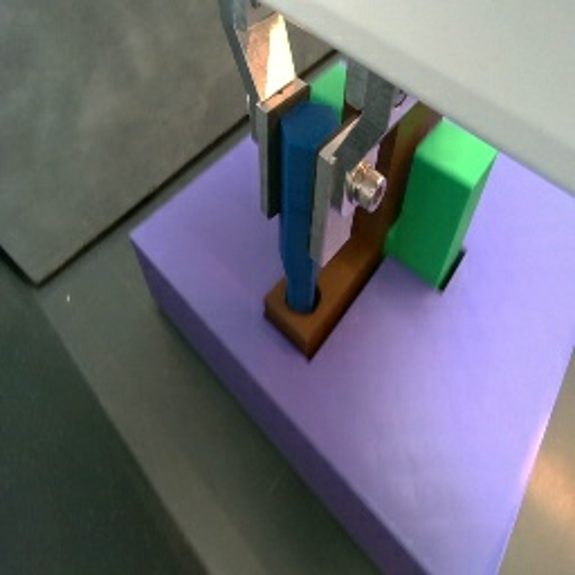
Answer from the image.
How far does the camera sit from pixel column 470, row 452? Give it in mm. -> 154
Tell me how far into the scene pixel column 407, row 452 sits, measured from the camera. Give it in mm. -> 155
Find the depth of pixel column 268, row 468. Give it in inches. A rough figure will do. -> 8
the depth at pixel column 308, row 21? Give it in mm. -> 79
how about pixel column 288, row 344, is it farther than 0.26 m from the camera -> No
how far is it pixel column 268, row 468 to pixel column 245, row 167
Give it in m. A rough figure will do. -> 0.15
